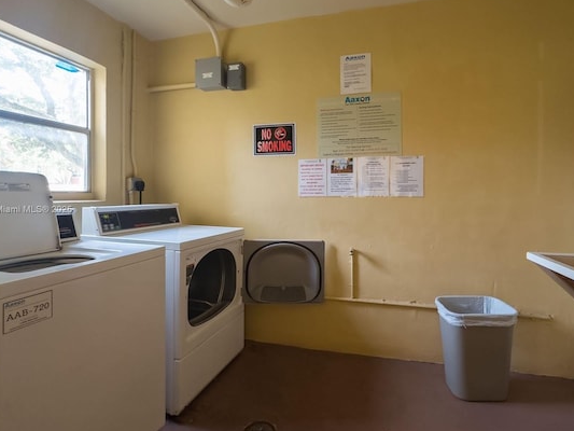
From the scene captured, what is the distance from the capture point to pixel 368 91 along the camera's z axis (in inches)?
83.1

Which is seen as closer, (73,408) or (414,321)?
(73,408)

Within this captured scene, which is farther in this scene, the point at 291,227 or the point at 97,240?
the point at 291,227

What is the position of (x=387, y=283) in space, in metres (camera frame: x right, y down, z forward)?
(0.70, 0.48, 2.15)

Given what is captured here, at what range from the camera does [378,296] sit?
85.4 inches

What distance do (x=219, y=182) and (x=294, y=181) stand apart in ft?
2.05

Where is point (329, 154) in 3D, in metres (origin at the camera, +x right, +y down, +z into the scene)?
(0.30, -0.44, 2.19)

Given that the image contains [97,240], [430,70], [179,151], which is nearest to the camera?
[97,240]

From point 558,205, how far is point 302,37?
202 cm

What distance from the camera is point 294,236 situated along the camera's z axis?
2287 millimetres

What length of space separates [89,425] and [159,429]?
478 millimetres

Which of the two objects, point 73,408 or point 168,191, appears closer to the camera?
point 73,408

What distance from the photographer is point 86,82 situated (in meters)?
2.13

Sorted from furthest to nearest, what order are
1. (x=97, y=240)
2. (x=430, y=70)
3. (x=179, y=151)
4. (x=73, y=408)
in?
1. (x=179, y=151)
2. (x=430, y=70)
3. (x=97, y=240)
4. (x=73, y=408)

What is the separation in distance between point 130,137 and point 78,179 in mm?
505

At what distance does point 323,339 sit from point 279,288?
500 mm

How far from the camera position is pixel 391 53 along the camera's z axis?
2.08 meters

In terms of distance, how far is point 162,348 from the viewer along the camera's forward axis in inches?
56.6

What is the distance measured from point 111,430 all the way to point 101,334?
15.9 inches

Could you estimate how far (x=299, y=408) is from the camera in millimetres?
1669

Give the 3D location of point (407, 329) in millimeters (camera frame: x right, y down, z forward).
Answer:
(833, 786, 2139)

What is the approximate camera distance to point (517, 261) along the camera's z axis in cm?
197

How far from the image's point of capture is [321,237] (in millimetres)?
2248
